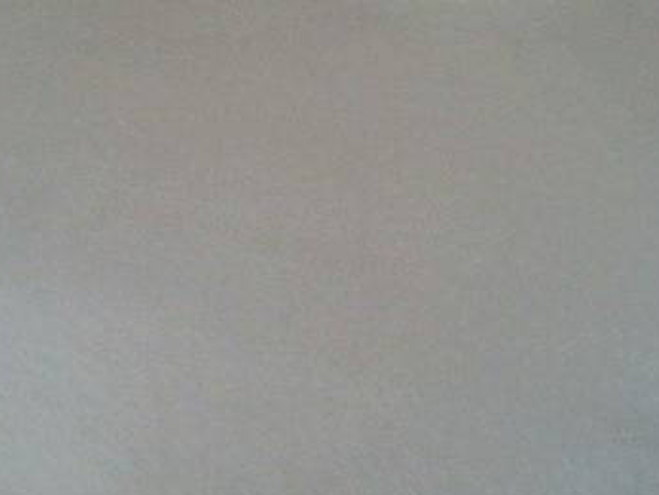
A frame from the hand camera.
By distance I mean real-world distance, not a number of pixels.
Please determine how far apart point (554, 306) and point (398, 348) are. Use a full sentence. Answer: From point (554, 306) to point (398, 348) it is 9.3 cm.
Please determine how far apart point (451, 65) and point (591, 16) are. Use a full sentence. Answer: From point (451, 65) to point (591, 16) it is 10.3 cm.
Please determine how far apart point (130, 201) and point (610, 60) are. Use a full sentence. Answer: From point (130, 201) to point (610, 60) it is 32.9 cm.
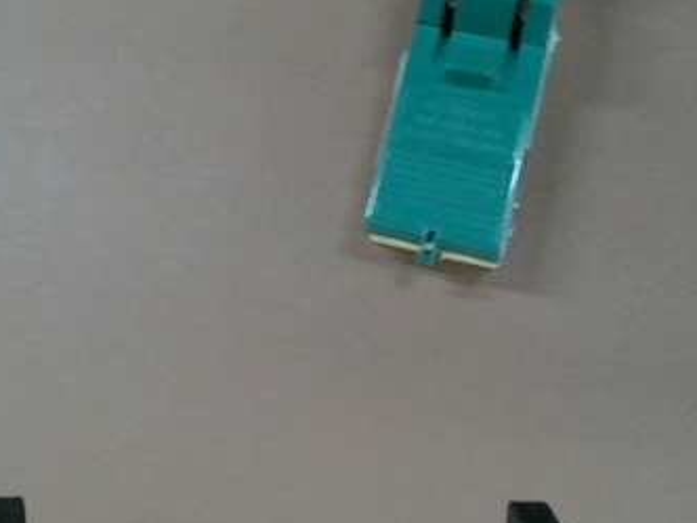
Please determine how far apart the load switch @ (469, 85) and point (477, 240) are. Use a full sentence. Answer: From the load switch @ (469, 85) to point (477, 240) it is 4.9 cm.
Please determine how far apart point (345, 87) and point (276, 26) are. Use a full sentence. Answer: From point (345, 87) to point (276, 26) it is 3.6 cm.
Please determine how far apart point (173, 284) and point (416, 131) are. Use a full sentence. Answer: From point (173, 284) to point (416, 131) it is 10.0 cm.
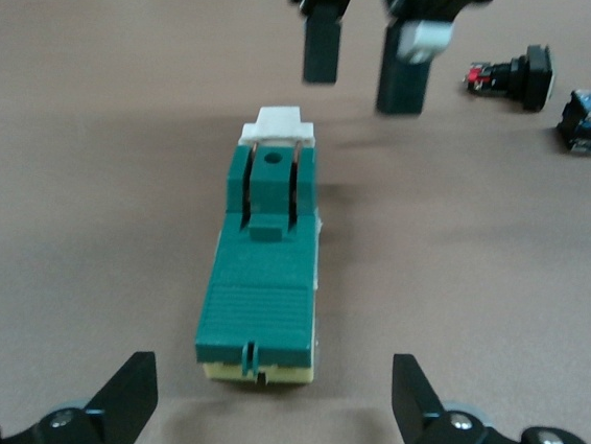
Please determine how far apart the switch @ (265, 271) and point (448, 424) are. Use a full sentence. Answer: From the switch @ (265, 271) to point (448, 424) it is 8.9 cm.
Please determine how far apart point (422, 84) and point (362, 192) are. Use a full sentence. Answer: From point (422, 84) to point (362, 192) it is 7.8 cm.
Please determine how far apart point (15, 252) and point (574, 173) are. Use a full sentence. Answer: From point (15, 252) to point (574, 173) it is 33.7 cm.
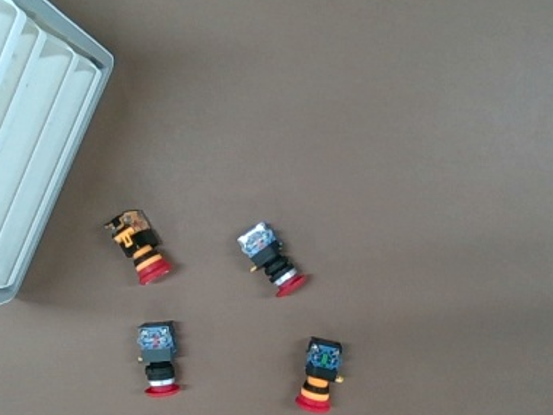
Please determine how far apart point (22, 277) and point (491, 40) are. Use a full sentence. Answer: From point (22, 277) to point (491, 40) it is 56.0 cm.
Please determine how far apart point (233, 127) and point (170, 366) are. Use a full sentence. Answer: From point (233, 127) to point (170, 366) it is 26.4 cm.
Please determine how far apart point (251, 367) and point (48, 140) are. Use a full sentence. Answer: From point (251, 367) to point (48, 140) it is 31.5 cm.
